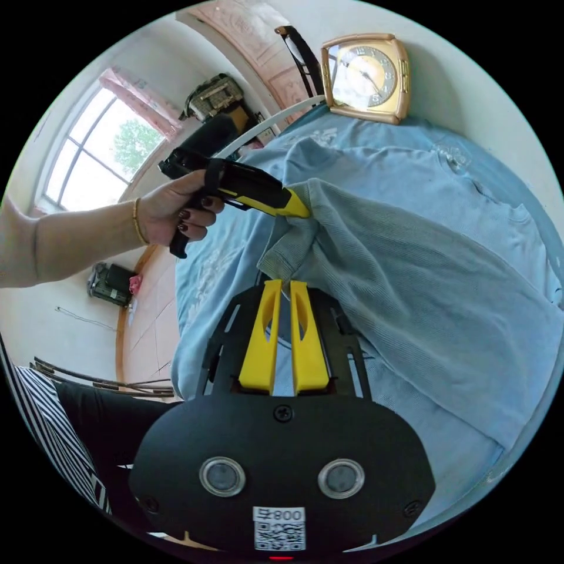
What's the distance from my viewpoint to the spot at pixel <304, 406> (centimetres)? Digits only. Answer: 4.7
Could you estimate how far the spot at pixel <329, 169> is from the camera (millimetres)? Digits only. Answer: 391
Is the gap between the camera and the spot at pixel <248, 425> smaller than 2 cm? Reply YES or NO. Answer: NO
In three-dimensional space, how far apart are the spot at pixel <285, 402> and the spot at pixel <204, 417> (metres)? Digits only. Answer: 0.028
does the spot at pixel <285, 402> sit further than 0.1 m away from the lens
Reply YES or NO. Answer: NO
